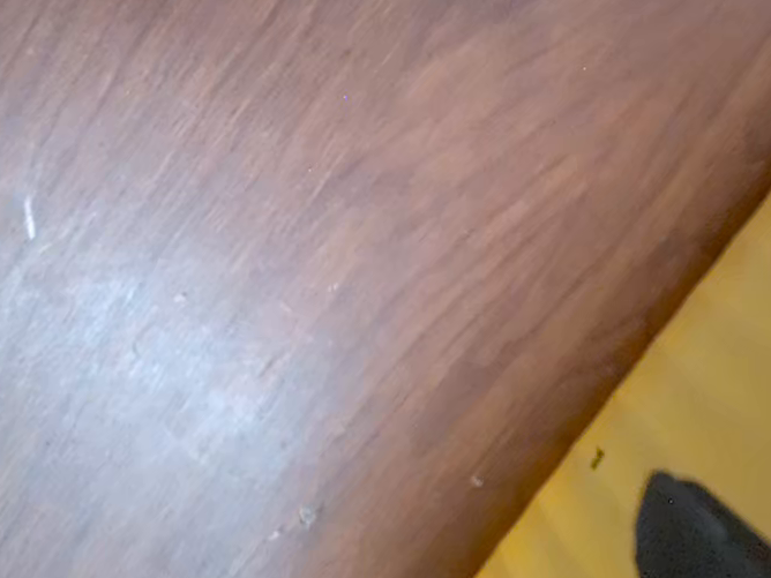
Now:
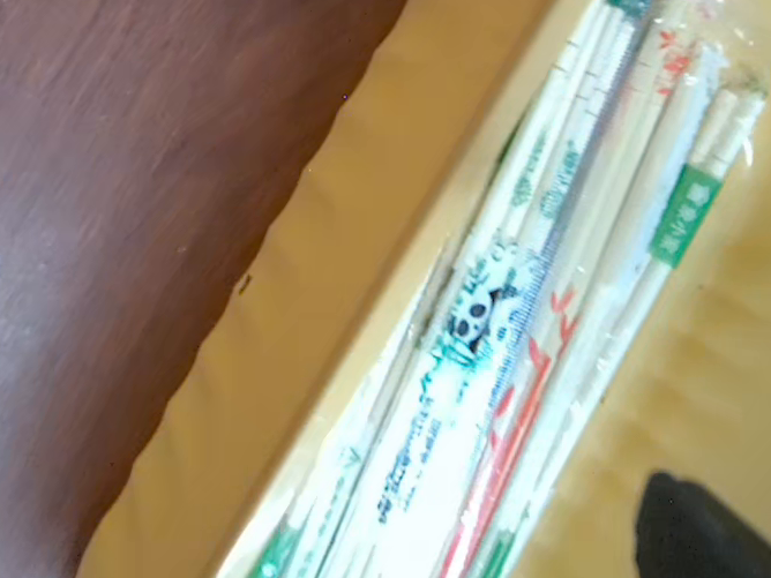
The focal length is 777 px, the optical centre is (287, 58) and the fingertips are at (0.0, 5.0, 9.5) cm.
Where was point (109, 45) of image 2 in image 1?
[283, 50]
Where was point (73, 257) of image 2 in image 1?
[213, 290]
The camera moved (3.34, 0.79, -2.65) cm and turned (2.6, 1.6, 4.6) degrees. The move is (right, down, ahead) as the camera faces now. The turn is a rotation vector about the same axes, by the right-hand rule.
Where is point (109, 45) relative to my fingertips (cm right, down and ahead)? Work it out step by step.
In image 1: (283, 50)
Lens distortion: small
Without the rotation = (283, 50) rotated by (-2.6, -1.6, -4.6) degrees = (262, 86)
Shift in x = 262 − 109 = 153 px
Pixels from centre = 262 − 287 = -25 px
Depth = (focal length × move right − pixels from centre × move ahead) / shift = (777 × 3.34 − (-25) × (-2.65)) / 153 = (2595.18 − 66.25) / 153 = 2528.93 / 153 = 16.5 cm
Right of the camera = (x − centre x) × depth / focal length = (109 − 287) × 16.5 / 777 = -3.8 cm
Down from the camera = (y − centre y) × depth / focal length = (45 − 58) × 16.5 / 777 = -0.3 cm
Offset = (right, down, depth) − fingertips = (-3.8, -0.3, 16.5) − (0.0, 5.0, 9.5) = (-3.8, -5.3, 7.0) cm
Is that point where the fingertips would close? no
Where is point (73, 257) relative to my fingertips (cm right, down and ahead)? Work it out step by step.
In image 1: (213, 290)
Lens distortion: small
Without the rotation = (213, 290) rotated by (-2.6, -1.6, -4.6) degrees = (210, 336)
Shift in x = 210 − 73 = 137 px
Pixels from centre = 210 − 287 = -77 px
Depth = (focal length × move right − pixels from centre × move ahead) / shift = (777 × 3.34 − (-77) × (-2.65)) / 137 = (2595.18 − 204.05) / 137 = 2391.13 / 137 = 17.5 cm
Right of the camera ≈ -4.8 cm
Down from the camera ≈ 4.2 cm
Offset = (right, down, depth) − fingertips = (-4.8, 4.2, 17.5) − (0.0, 5.0, 9.5) = (-4.8, -0.8, 8.0) cm
Is that point where the fingertips would close? no
